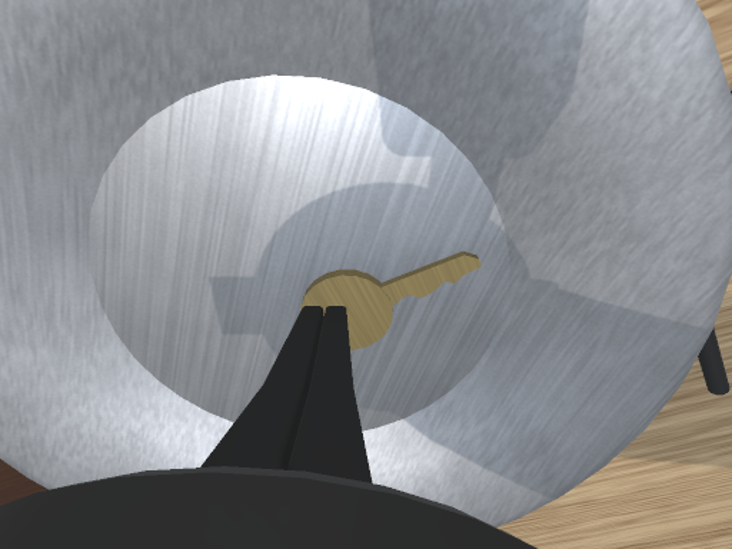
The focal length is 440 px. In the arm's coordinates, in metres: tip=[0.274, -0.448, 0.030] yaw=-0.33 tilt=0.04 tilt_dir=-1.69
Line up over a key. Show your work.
Key: at (381, 296)
Spot straight below the gripper: (334, 270)
Error right in the image ≈ 0.013 m
Error up in the image ≈ -0.006 m
Image right, in the arm's axes = (cos(yaw), sin(yaw)) = (cos(-0.33), sin(-0.33)) = (0.946, -0.324)
Image up, in the arm's axes = (-sin(yaw), cos(yaw)) = (0.324, 0.946)
Move = error right × image right + error up × image up = 0.013 × (0.946, -0.324) + (-0.006) × (0.324, 0.946) = (0.010, -0.010) m
Target = tip + move = (0.274, -0.448) + (0.010, -0.010) = (0.284, -0.458) m
Distance to move = √(0.010² + (-0.010)²) = 0.014 m
Already lined up (within 0.02 m)? 0.014 < 0.02, so yes
